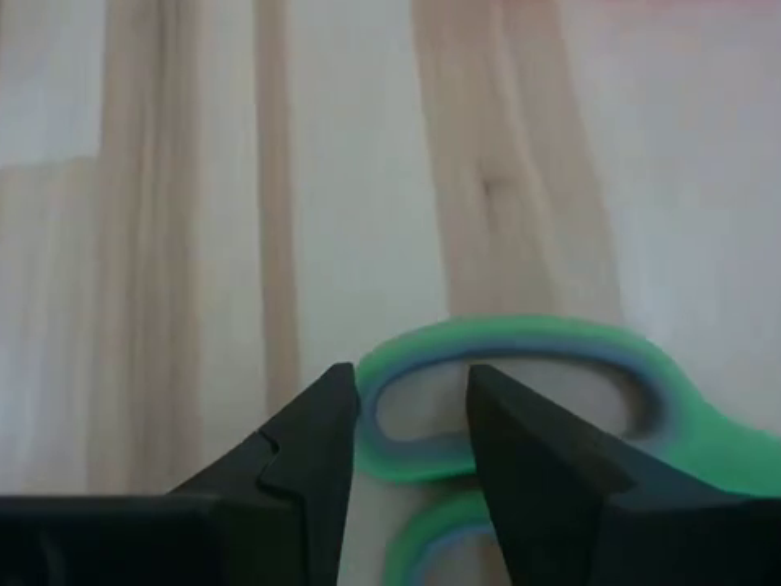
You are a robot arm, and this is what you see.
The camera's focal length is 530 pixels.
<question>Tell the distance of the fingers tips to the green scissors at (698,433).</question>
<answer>Roughly 60 millimeters</answer>
